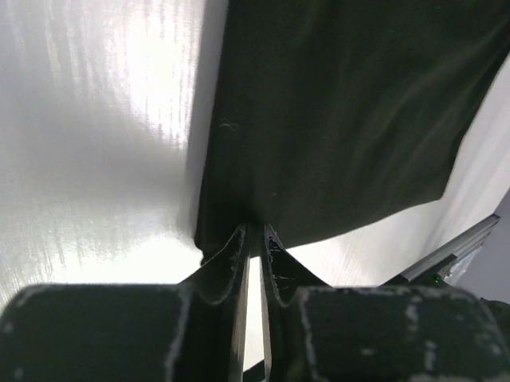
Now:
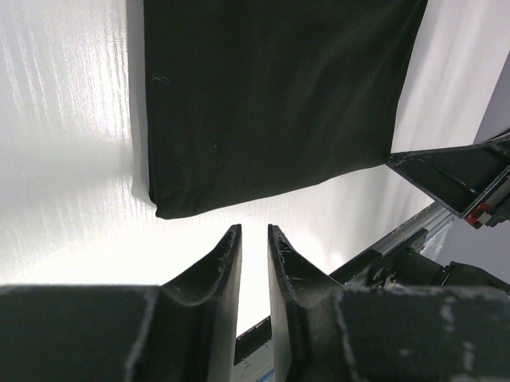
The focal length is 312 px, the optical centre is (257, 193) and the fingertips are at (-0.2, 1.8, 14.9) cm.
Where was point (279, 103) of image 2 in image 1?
[348, 145]
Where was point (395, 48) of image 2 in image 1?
[477, 83]
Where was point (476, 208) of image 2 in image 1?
out of view
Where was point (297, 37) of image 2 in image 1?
[383, 73]
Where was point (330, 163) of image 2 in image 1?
[386, 205]
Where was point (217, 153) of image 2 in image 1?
[275, 200]
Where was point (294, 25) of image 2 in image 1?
[382, 60]
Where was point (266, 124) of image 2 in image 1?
[331, 167]
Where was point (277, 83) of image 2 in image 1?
[351, 123]
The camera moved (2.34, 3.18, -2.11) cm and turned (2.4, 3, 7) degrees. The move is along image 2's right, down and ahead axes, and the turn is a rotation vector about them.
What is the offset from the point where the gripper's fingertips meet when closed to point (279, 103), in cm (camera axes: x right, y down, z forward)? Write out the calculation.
Match in image 1: (348, 145)
Lens distortion: small
Without the rotation = (348, 145) rotated by (-2.4, -3, -7) degrees = (324, 149)
Parallax in y = 149 - 103 = 46 px
Pixels from centre = 149 - 193 = -44 px
Depth = (focal length · move down - pixels from centre · move ahead) / parallax = (312 · 3.18 - (-44) · (-2.11)) / 46 = (992.16 - 92.84) / 46 = 899.32 / 46 = 19.6 cm
Right of the camera = (x - centre x) · depth / focal length = (279 - 257) · 19.6 / 312 = 1.4 cm
Down from the camera = (y - centre y) · depth / focal length = (103 - 193) · 19.6 / 312 = -5.7 cm
From the fingertips = (right, down, depth) - fingertips = (1.4, -5.7, 19.6) - (-0.2, 1.8, 14.9) = (1.6, -7.5, 4.7) cm
Between the fingers? no
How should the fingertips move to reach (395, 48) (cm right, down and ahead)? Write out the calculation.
Match in image 1: (477, 83)
Lens distortion: small
Without the rotation = (477, 83) rotated by (-2.4, -3, -7) degrees = (437, 77)
Parallax in x = 437 - 395 = 42 px
Pixels from centre = 437 - 257 = 180 px
Depth = (focal length · move right - pixels from centre · move ahead) / parallax = (312 · 2.34 - 180 · (-2.11)) / 42 = (730.08 - (-379.8)) / 42 = 1109.88 / 42 = 26.4 cm
Right of the camera ≈ 11.8 cm
Down from the camera ≈ -12.5 cm
From the fingertips = (right, down, depth) - fingertips = (11.8, -12.5, 26.4) - (-0.2, 1.8, 14.9) = (12.0, -14.3, 11.5) cm
Between the fingers? no
